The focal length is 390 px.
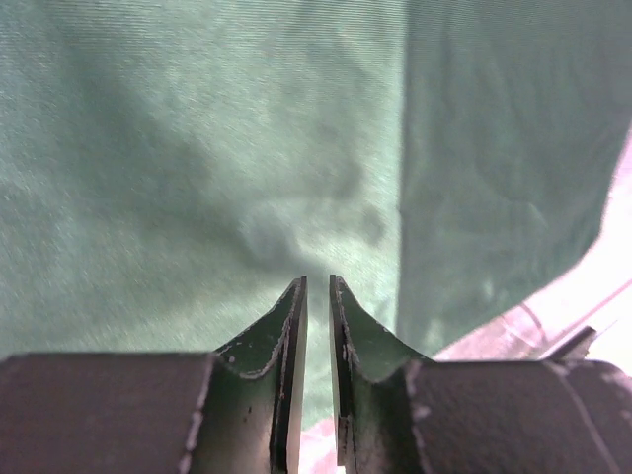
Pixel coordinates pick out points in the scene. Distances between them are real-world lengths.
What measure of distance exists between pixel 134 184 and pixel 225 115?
35 mm

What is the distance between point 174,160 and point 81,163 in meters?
0.025

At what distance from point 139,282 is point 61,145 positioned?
0.049 meters

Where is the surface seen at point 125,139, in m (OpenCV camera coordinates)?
(-0.055, -0.028, 0.109)

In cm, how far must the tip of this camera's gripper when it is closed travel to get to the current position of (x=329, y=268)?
2.9

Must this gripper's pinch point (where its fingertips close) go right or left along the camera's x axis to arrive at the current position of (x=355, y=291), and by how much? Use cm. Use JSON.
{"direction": "right", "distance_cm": 1.9}

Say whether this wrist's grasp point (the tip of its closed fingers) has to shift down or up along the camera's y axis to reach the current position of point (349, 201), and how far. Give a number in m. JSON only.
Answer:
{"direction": "up", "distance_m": 0.034}

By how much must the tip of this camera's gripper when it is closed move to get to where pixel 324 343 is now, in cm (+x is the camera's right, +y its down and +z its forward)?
(0.3, 3.5, 4.9)

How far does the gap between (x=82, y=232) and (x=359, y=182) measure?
0.103 m

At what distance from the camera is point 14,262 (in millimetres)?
106

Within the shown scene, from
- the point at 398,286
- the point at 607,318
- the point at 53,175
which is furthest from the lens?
the point at 607,318

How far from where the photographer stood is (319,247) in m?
0.168

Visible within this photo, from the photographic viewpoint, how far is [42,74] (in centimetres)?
9.3

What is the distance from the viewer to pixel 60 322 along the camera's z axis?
0.121 m

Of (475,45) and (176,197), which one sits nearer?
(176,197)

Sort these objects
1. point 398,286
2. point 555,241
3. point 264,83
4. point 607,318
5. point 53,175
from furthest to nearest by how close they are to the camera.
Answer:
1. point 607,318
2. point 555,241
3. point 398,286
4. point 264,83
5. point 53,175

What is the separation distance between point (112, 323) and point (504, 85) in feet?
0.659

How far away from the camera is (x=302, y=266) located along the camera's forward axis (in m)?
0.167

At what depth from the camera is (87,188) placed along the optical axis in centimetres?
10.9

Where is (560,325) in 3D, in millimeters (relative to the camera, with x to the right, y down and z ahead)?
(255, 92, 409)

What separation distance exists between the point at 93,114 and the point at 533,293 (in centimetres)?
34.1

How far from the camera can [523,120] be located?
0.211m

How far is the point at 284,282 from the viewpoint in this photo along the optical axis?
16.6 centimetres

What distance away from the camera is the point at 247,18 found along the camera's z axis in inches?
4.44

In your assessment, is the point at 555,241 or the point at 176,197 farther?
the point at 555,241

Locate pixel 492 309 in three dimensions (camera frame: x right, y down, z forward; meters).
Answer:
(0.130, 0.054, 0.295)

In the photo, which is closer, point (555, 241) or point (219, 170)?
point (219, 170)
